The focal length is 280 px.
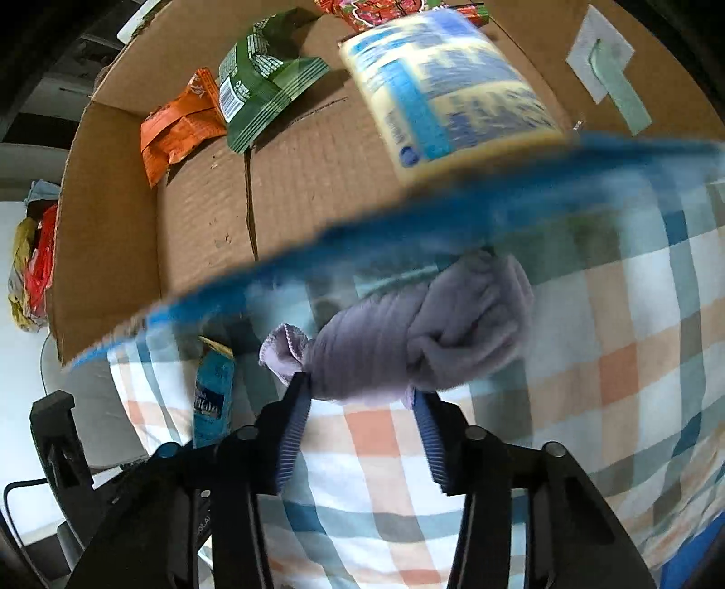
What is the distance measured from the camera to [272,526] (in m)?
0.168

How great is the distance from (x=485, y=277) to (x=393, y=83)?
0.257 ft

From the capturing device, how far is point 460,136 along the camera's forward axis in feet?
0.231

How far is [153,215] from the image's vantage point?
197 mm

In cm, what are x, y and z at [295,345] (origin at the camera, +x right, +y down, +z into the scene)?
(-3.0, 1.7, 12.6)

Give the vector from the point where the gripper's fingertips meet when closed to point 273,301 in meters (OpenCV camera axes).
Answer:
(-0.051, -0.040, 0.025)

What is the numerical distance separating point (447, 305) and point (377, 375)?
0.125ft

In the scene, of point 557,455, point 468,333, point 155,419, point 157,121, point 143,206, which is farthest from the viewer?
point 155,419

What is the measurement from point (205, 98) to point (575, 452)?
1.097 feet

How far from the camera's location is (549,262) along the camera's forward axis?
0.106m

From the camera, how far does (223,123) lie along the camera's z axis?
153mm

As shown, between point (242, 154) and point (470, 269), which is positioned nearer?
point (470, 269)

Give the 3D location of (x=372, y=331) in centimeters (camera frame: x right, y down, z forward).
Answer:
(0.5, 0.9, 10.9)

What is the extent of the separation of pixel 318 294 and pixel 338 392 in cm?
5.3

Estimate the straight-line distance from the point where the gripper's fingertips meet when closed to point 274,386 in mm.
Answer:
66

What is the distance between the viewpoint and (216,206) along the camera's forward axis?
0.549 feet

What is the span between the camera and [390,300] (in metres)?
0.112

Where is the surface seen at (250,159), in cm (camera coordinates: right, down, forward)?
(-7.3, -9.8, 15.6)

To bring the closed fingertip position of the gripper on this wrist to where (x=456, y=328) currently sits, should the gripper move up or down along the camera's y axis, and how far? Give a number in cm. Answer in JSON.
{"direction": "up", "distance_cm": 2.9}

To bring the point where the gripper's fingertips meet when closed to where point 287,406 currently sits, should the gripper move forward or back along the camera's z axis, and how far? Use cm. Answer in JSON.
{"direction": "back", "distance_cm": 3.7}

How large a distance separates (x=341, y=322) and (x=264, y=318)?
0.213 ft

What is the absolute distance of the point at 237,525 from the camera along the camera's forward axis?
4.3 cm

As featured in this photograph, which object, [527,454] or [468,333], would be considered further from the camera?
[468,333]

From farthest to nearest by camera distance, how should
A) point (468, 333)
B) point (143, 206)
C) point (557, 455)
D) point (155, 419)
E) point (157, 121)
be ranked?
point (155, 419) → point (143, 206) → point (157, 121) → point (468, 333) → point (557, 455)

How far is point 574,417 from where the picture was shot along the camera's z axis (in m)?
0.104

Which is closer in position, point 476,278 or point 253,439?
point 253,439
